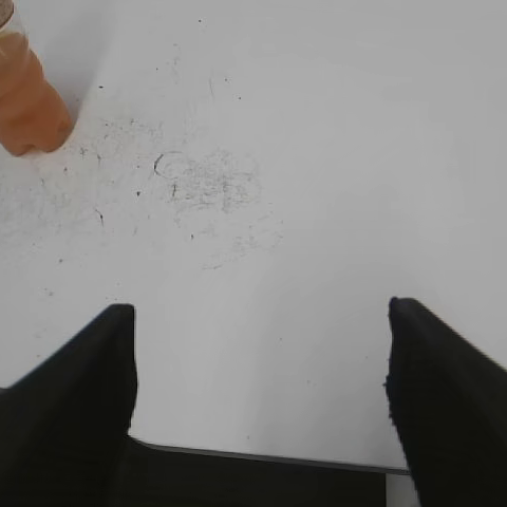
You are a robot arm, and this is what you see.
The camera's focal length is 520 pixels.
1. From fingertips to the bottle, what's the distance?
(1) 20.2 inches
(2) 13.3 inches
(3) 30.7 inches
(2)
